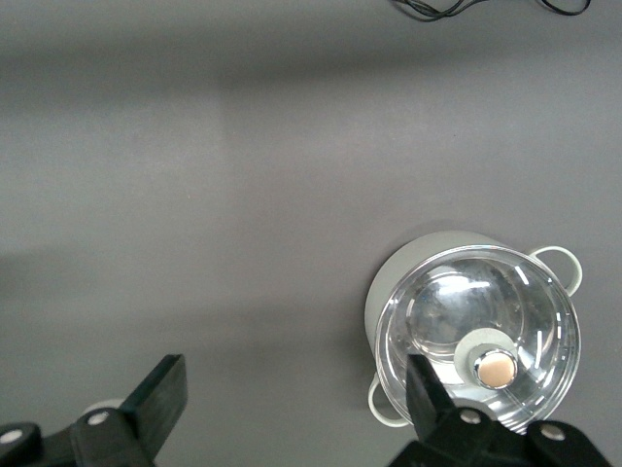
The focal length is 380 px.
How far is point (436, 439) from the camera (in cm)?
9.6
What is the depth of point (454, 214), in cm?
55.7
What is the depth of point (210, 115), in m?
0.558
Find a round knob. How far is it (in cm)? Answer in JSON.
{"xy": [496, 367], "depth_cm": 38.4}
